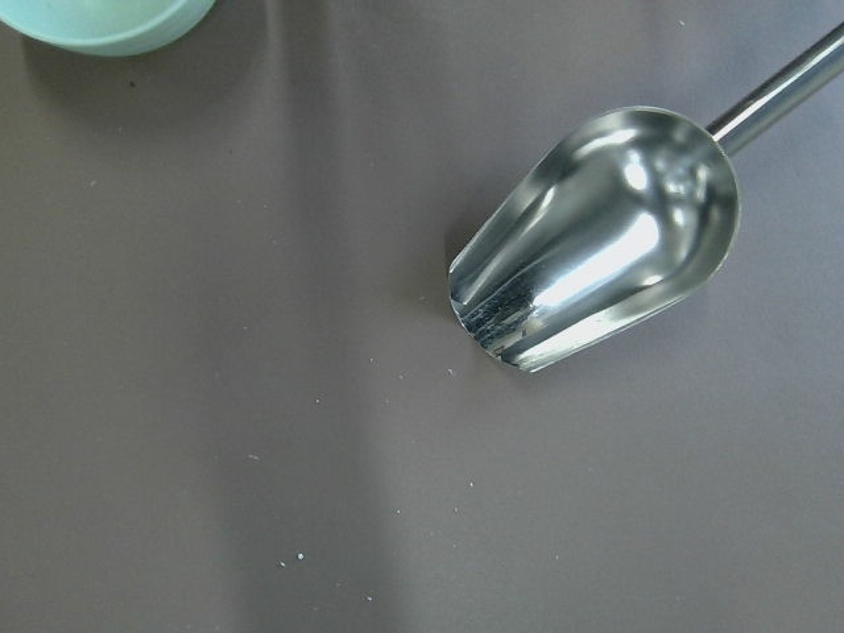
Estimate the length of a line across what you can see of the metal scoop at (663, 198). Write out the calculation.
Physical size ≈ 9.3 cm
Edge pixels: (619, 109), (705, 280)
Size in pixels = √((705 − 619)² + (280 − 109)²) = 191 px
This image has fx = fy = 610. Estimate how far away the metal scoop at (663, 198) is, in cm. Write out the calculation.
Depth = focal length × physical size / size in pixels = 610 × 9.3 / 191 = 29.7 cm
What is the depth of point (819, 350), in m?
0.328
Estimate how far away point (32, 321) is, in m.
0.337
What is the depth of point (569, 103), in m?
0.328
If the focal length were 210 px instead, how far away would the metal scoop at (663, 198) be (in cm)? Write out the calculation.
Depth = focal length × physical size / size in pixels = 210 × 9.3 / 191 = 10.2 cm
